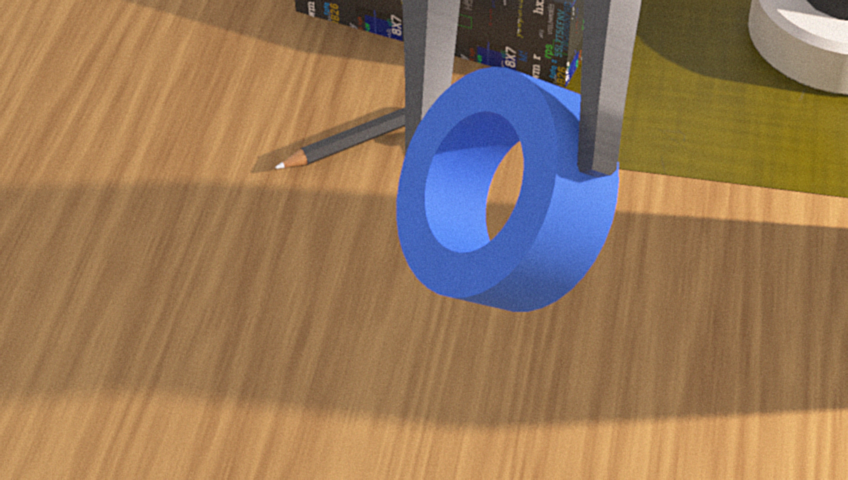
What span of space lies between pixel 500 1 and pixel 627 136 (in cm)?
9.8

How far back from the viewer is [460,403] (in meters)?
0.706

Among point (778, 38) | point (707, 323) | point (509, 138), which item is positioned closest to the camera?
point (509, 138)

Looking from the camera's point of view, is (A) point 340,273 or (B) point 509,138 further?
(A) point 340,273

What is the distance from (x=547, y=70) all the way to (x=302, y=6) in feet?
0.488

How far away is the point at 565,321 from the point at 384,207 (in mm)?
115

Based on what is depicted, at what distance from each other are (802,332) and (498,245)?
431 millimetres

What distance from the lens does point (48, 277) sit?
760 millimetres

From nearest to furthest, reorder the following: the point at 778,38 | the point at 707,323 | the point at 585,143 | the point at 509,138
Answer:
the point at 585,143
the point at 509,138
the point at 707,323
the point at 778,38

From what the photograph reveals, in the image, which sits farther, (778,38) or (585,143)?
(778,38)

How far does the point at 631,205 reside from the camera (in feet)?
2.589

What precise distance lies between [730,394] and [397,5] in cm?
29.2

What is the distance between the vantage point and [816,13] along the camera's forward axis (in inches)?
32.86

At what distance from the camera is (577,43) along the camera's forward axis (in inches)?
33.20

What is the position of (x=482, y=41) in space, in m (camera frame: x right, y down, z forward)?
(0.032, -0.108, 0.850)

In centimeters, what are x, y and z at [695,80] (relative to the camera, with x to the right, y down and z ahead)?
(14.8, -8.7, 85.2)

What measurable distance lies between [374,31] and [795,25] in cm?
23.1

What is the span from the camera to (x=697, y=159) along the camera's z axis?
81.0cm

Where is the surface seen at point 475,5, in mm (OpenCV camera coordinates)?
(27, -125, 834)

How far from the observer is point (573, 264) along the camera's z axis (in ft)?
1.103

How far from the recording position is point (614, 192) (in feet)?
1.105

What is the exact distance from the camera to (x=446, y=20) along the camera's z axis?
0.381 metres

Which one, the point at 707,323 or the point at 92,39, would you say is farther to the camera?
the point at 92,39
